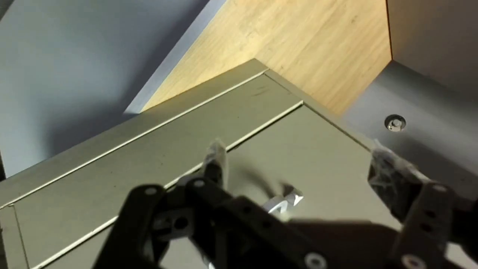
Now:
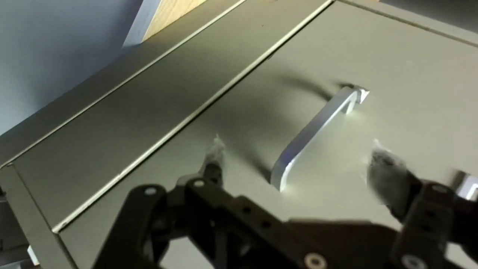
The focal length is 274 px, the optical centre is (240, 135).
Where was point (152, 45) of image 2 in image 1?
[147, 117]
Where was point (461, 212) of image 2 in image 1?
on the gripper
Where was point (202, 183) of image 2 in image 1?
on the gripper
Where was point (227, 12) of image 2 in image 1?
[215, 98]
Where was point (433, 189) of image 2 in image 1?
on the gripper
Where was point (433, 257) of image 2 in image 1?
on the gripper
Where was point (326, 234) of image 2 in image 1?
on the gripper
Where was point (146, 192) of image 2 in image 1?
on the gripper
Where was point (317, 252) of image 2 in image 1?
on the gripper
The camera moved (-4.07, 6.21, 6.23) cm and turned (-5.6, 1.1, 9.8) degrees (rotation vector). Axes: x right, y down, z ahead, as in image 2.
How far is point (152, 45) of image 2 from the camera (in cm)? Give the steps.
In image 1: (147, 117)
Lens distortion: small
Corrected for the turn = (147, 117) rotated by (5.6, -1.1, -9.8) degrees = (136, 107)
Disparity in y = 107 − 45 = 62 px
Pixels from centre = 107 − 135 = -28 px
Depth = (focal length × move down − pixels from centre × move ahead) ÷ disparity = (274 × 6.21 − (-28) × 6.23) ÷ 62 = (1701.54 − (-174.44)) ÷ 62 = 1875.98 ÷ 62 = 30.3 cm
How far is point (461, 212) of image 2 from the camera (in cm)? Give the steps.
In image 1: it moves with the camera, so can't triangulate
Estimated depth ≈ 10.3 cm
